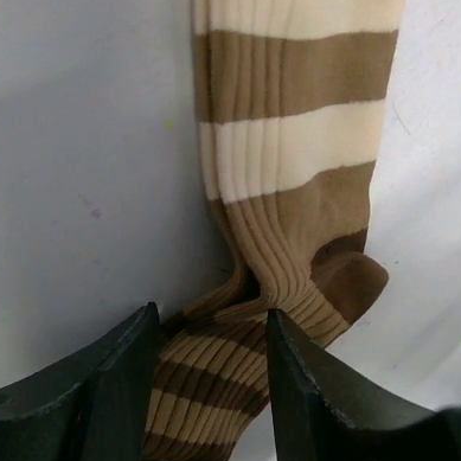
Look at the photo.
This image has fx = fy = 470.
the brown striped sock at 294,50 left/right of gripper = right
remaining stroke from the gripper tips to the brown striped sock at 294,50 (cm) = 4.8
